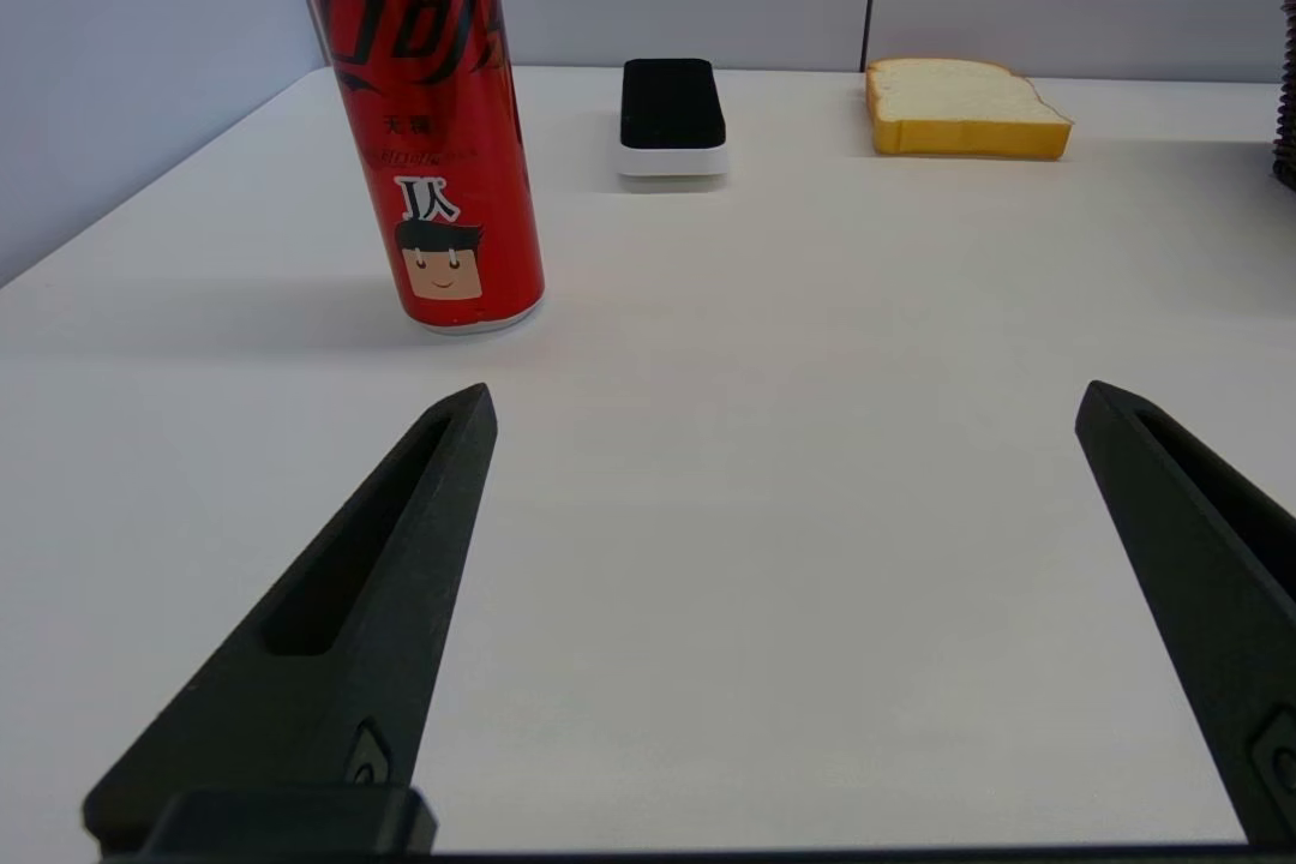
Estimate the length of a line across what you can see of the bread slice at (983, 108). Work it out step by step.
Physical size: about 11.7 cm
Opposite edges: (867, 105), (1057, 111)
Size in the image = sqrt((1057 - 867)^2 + (111 - 105)^2) = 190 px
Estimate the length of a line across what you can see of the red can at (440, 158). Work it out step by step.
Physical size: about 5.7 cm
Opposite edges: (363, 171), (523, 145)
Size in the image = sqrt((523 - 363)^2 + (171 - 145)^2) = 162 px
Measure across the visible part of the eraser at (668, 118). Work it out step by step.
Physical size: about 6.3 cm
Opposite edges: (619, 118), (724, 118)
Size in the image = 724 - 619 = 105 px
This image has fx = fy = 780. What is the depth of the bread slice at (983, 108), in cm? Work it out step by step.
Depth = focal length * physical size / size in the image = 780 * 11.7 / 190 = 48.0 cm
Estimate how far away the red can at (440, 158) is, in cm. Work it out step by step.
Depth = focal length * physical size / size in the image = 780 * 5.7 / 162 = 27.4 cm
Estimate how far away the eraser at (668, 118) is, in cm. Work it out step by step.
Depth = focal length * physical size / size in the image = 780 * 6.3 / 105 = 46.8 cm
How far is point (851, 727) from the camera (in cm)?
19.8
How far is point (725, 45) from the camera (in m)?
0.603
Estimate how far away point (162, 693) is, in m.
0.203
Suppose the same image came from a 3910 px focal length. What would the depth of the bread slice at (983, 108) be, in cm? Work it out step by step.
Depth = focal length * physical size / size in the image = 3910 * 11.7 / 190 = 240.8 cm
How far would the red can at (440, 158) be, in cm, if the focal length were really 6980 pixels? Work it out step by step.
Depth = focal length * physical size / size in the image = 6980 * 5.7 / 162 = 245.6 cm
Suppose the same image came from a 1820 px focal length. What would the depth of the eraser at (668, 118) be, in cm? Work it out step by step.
Depth = focal length * physical size / size in the image = 1820 * 6.3 / 105 = 109.2 cm
